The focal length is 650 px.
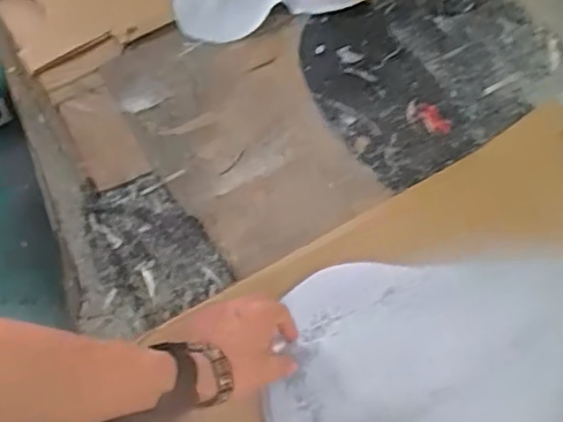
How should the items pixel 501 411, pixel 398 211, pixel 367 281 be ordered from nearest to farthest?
pixel 501 411, pixel 367 281, pixel 398 211

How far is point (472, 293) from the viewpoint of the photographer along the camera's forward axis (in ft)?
2.262

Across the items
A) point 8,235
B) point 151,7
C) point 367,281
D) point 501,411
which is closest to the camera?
point 501,411

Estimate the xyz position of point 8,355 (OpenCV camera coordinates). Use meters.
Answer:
(-0.164, 0.087, 0.391)

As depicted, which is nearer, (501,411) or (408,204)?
(501,411)

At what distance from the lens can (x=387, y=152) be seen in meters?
0.841

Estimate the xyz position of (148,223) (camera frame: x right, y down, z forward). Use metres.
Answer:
(-0.165, 0.015, 0.806)

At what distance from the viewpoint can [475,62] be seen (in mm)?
909

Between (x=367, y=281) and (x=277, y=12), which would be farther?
(x=277, y=12)

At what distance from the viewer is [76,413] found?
442 millimetres

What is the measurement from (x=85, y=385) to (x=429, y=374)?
1.154 ft

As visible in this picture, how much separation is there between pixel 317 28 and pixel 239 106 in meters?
0.176

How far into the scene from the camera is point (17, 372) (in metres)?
0.394

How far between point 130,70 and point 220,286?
0.356 metres

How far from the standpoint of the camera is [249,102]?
0.881m

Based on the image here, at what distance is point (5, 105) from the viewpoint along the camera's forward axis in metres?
1.916

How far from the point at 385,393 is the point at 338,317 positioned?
0.301 ft

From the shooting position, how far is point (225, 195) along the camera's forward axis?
2.694ft

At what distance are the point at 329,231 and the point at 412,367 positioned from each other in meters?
0.196

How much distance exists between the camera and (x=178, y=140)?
33.91 inches

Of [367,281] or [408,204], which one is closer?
[367,281]

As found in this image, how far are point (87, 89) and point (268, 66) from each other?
10.20 inches

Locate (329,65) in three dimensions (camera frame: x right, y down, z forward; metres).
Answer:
(0.067, -0.204, 0.904)
